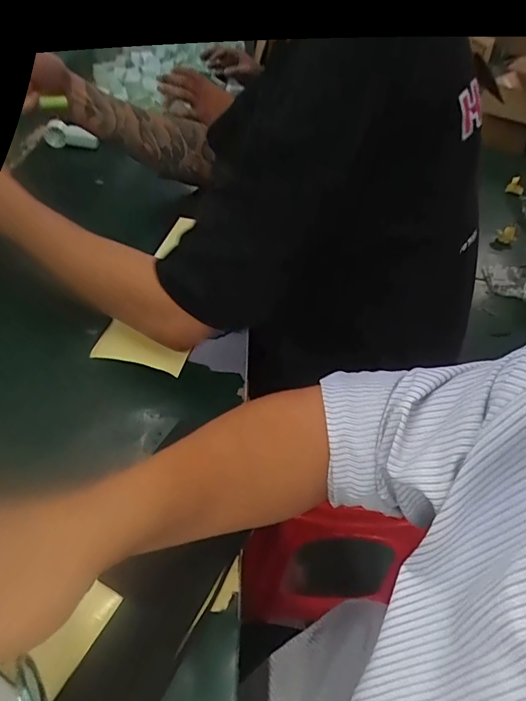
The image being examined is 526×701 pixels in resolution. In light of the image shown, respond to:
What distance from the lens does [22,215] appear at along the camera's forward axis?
1.582ft

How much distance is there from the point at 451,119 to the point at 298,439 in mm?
280

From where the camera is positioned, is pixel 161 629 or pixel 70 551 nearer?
pixel 70 551

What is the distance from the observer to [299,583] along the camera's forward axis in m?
1.114

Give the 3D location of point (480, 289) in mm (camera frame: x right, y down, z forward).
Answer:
(977, -274, 2100)

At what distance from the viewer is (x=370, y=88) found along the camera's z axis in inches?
15.07

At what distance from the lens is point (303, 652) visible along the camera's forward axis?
0.479 m

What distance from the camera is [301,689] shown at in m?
0.447

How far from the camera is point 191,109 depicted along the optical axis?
92.6cm

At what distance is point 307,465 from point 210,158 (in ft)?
1.915

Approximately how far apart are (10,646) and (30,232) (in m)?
0.402

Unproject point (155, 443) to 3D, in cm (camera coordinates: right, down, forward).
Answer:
(-9.9, 8.6, 43.3)

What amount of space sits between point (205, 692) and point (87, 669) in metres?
0.095

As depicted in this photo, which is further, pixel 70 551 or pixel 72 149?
pixel 72 149

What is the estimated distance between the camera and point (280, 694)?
1.467ft

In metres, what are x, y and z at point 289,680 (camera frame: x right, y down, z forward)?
(0.026, 0.323, 0.456)

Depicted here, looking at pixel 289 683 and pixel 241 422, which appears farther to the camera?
pixel 289 683

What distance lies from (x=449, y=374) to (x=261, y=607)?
0.822 metres

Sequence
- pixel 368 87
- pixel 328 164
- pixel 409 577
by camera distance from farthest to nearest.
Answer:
pixel 328 164, pixel 368 87, pixel 409 577

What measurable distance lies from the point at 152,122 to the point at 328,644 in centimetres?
70.3

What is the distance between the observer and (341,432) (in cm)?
33.6

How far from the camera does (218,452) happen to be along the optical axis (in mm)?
309

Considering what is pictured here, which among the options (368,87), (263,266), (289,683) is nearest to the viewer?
(368,87)
